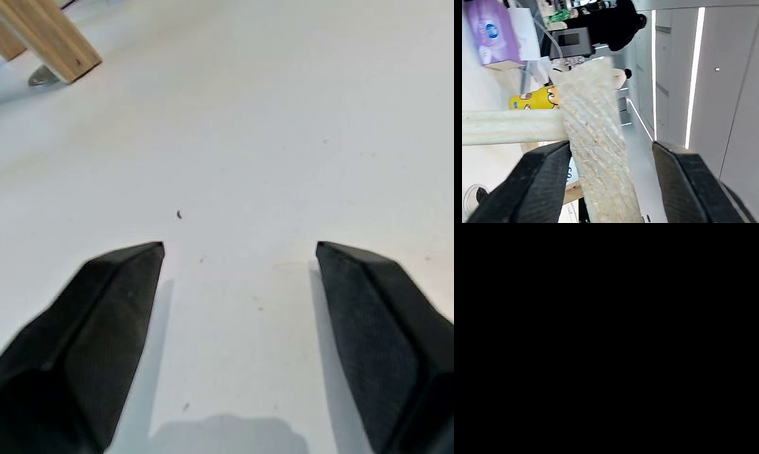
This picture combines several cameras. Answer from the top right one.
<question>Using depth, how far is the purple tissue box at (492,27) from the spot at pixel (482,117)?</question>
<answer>Looks like 373 mm.</answer>
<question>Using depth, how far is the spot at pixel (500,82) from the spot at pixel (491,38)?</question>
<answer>Looks like 104 mm.</answer>
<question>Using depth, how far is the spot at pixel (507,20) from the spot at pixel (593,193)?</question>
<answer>Looks like 457 mm.</answer>
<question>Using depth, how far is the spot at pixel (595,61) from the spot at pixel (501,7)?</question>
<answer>Looks like 422 mm.</answer>
